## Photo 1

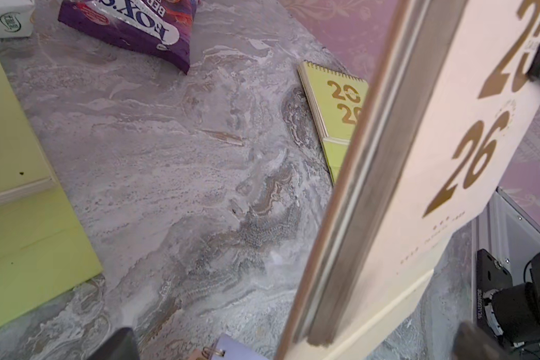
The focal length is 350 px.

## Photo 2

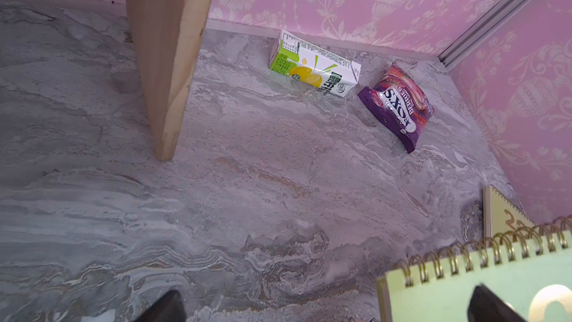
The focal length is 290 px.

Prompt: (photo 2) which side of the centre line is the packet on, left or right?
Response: right

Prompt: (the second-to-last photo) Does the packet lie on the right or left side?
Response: left

